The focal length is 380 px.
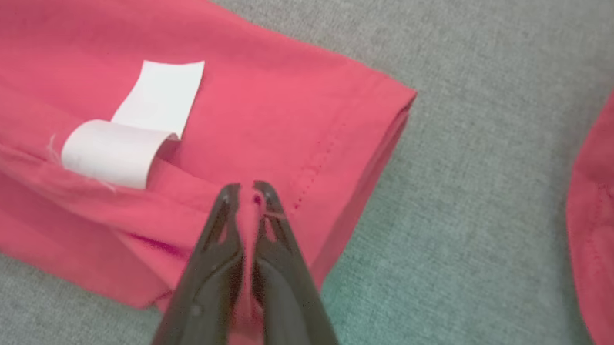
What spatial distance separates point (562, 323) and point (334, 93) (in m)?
0.12

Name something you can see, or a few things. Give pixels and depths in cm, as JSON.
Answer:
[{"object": "white label", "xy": [133, 135], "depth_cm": 11.0}]

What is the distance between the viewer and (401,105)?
0.445 feet

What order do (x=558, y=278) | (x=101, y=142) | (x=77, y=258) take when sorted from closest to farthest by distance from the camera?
(x=101, y=142), (x=77, y=258), (x=558, y=278)

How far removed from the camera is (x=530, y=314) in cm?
14.8

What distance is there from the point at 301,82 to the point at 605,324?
0.13 meters

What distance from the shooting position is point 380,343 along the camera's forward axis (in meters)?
0.14

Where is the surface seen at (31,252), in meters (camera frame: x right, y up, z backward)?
(-0.102, -0.030, -0.127)

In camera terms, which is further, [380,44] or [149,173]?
[380,44]

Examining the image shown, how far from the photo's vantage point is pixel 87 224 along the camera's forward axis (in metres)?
0.13

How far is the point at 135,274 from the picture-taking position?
128mm

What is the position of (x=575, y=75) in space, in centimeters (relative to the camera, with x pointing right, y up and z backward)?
(11.6, 4.2, -18.2)

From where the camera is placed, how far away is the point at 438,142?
0.529 ft

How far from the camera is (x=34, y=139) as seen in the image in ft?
0.34

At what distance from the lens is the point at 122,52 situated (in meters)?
0.14

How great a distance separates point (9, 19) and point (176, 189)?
11.2cm

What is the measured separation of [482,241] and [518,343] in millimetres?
36

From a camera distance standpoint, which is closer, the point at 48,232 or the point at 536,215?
the point at 48,232
